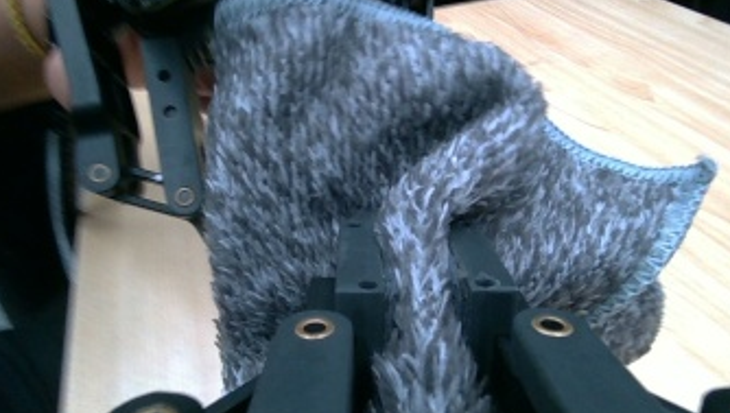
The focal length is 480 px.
I'm trying to tell which is farther from the camera, the point at (411, 357) or the point at (125, 234). The point at (125, 234)
Which lies at the greater depth: the point at (162, 245) or the point at (527, 171)? The point at (162, 245)
I'm wondering how far the point at (162, 245) is from the point at (674, 368). [cm] 26.3 centimeters
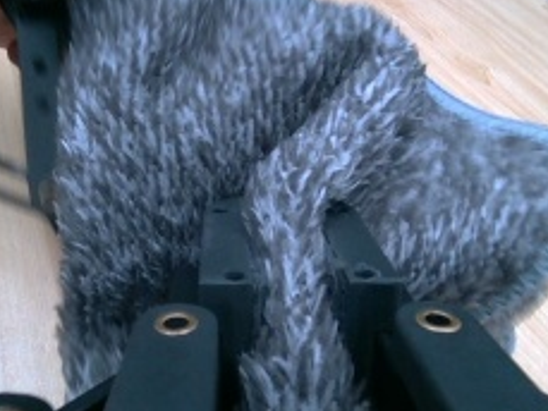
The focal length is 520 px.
Which lies at the greater depth: the point at (139, 290) or the point at (27, 17)? The point at (27, 17)
I'm wondering how far the point at (247, 297) is from the point at (247, 213). [cm] 2.0 centimeters
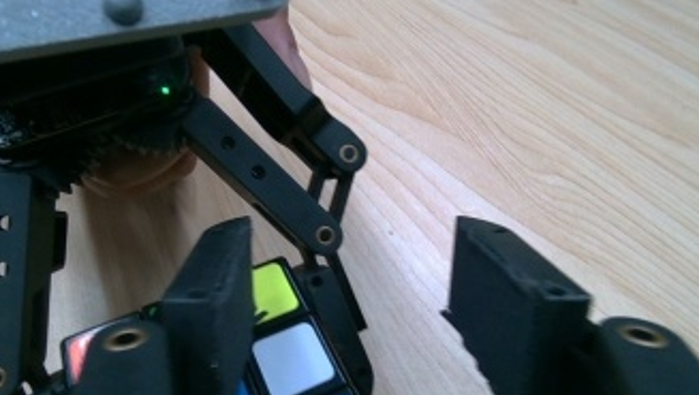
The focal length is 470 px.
Which lies at the greater depth: the point at (608, 144) or the point at (165, 80)? The point at (608, 144)
I'm wondering how far the point at (445, 82) is from the point at (482, 127). [cm] 4.0 centimeters
